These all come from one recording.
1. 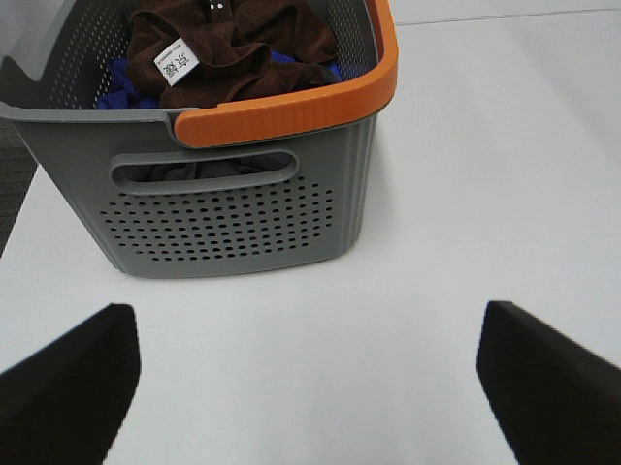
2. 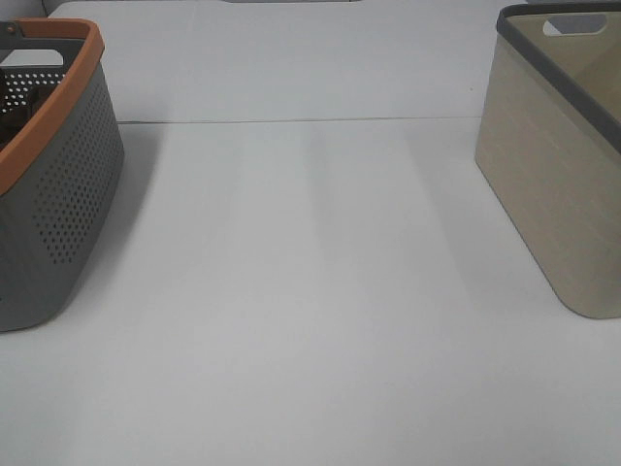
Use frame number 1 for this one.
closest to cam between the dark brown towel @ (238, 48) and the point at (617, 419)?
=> point at (617, 419)
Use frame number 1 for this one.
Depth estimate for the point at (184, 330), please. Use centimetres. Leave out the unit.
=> 39.6
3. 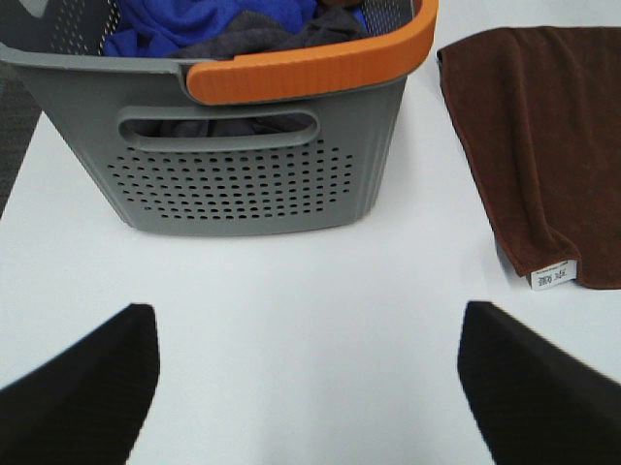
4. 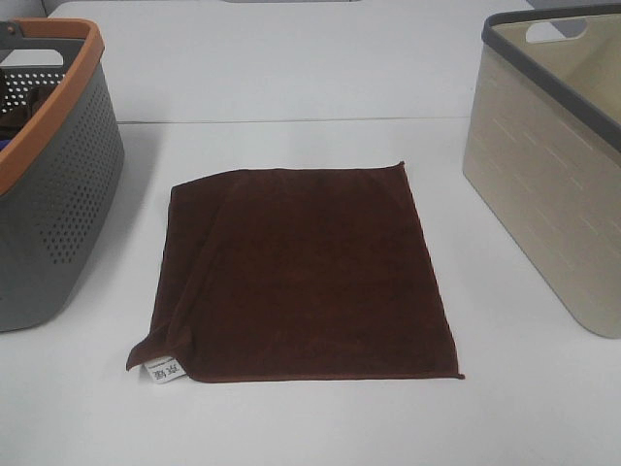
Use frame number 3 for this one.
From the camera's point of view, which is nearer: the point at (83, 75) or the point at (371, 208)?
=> point at (83, 75)
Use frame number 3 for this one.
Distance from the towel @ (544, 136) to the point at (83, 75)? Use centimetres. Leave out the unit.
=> 41.2
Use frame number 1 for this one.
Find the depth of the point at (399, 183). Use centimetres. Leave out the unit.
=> 49.8
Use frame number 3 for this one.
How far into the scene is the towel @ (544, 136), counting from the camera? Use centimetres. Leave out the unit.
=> 47.4
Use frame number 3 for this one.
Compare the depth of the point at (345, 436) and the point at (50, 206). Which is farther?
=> point at (50, 206)
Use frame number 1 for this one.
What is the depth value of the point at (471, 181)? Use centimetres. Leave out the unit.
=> 49.6
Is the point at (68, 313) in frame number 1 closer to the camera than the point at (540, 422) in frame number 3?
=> No.
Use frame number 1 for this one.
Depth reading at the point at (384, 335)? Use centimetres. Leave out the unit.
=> 38.8
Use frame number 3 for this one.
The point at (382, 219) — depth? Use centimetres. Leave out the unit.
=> 42.6
